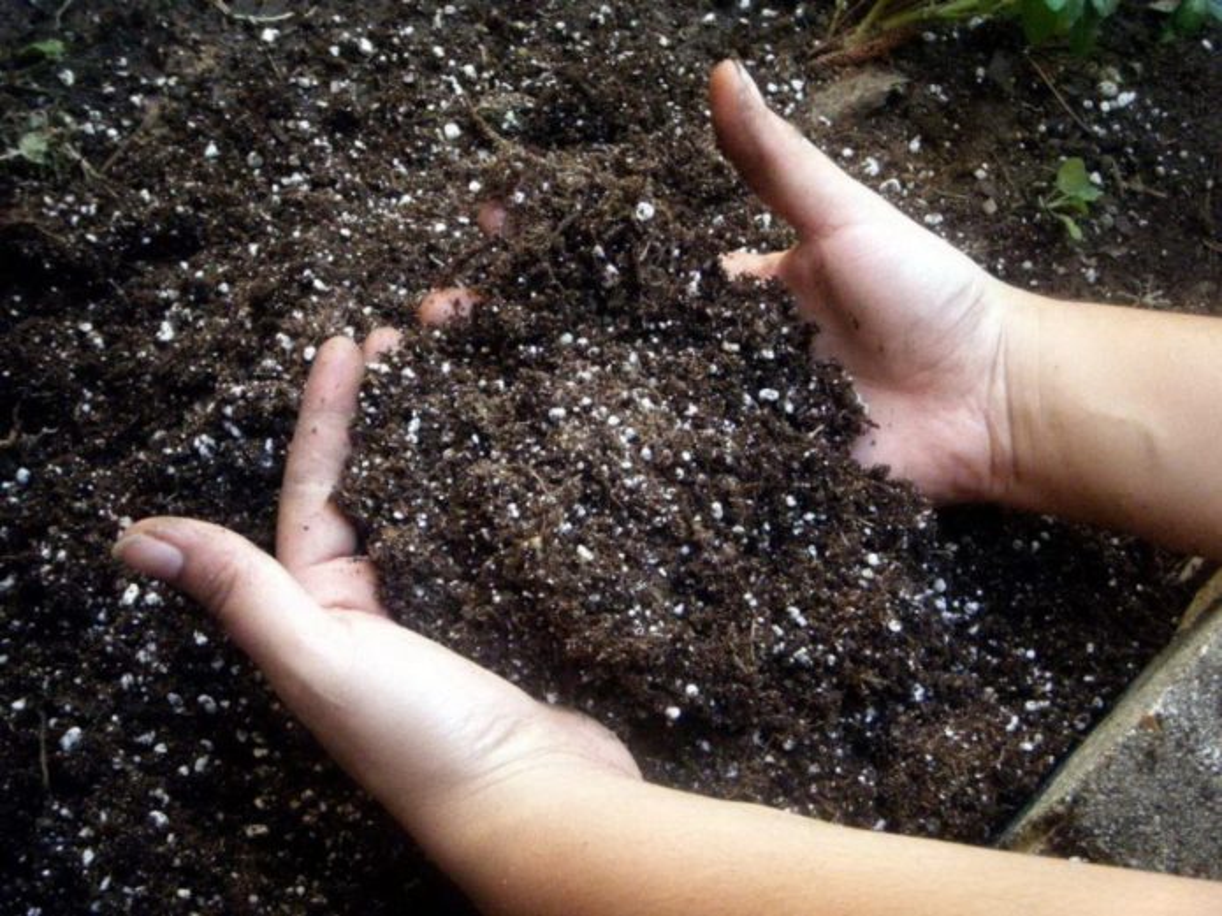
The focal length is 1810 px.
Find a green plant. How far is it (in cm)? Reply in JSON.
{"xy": [1071, 196], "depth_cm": 91.4}
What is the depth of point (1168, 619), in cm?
84.2
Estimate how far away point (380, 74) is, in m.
0.895
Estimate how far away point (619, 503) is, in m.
0.763
